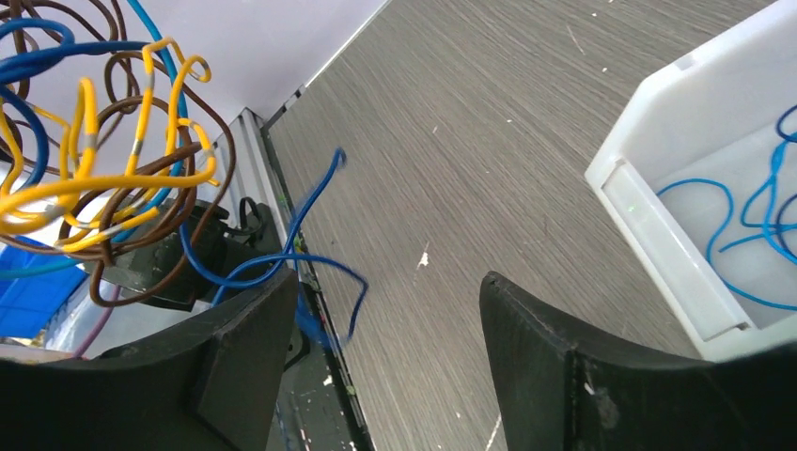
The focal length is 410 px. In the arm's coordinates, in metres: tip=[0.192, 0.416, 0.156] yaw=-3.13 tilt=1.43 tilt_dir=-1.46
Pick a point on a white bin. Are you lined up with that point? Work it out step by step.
White bin: at (693, 131)
Going straight down, the gripper lands at: (514, 355)
Error right in the image ~ 0.123 m
Error up in the image ~ 0.089 m
Image right, in the arm's axes = (cos(yaw), sin(yaw)) = (cos(-3.13), sin(-3.13)) = (-1.000, -0.012)
Image up, in the arm's axes = (-sin(yaw), cos(yaw)) = (0.012, -1.000)
Move = error right * image right + error up * image up = 0.123 * (-1.000, -0.012) + 0.089 * (0.012, -1.000) = (-0.122, -0.090) m
Goal = tip + move = (0.192, 0.416) + (-0.122, -0.090) = (0.070, 0.326) m
Distance to move = sqrt((-0.122)**2 + (-0.090)**2) = 0.152 m
Lined up (within 0.02 m)? 0.152 >= 0.02, so no
